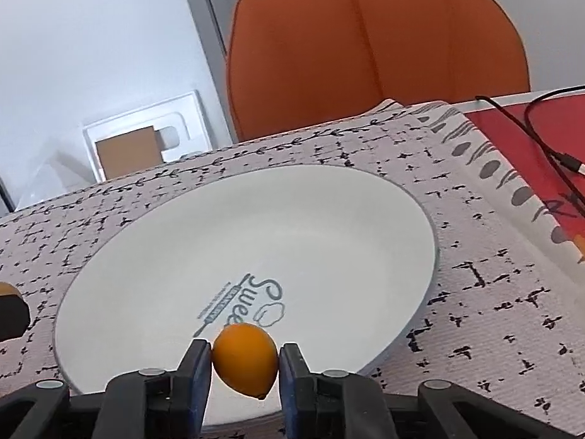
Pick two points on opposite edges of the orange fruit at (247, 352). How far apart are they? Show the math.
Physical size ≈ 2.0 cm
Edge pixels: (232, 389), (259, 327)
Size in pixels = sqrt((259 - 232)^2 + (389 - 327)^2) = 68 px
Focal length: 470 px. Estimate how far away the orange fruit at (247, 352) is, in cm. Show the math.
Distance = focal length * physical size / size in pixels = 470 * 2.0 / 68 = 13.8 cm
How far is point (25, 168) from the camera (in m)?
1.799
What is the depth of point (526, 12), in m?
0.951
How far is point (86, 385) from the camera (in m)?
0.197
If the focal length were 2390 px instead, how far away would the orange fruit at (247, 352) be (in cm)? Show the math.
Distance = focal length * physical size / size in pixels = 2390 * 2.0 / 68 = 70.3 cm
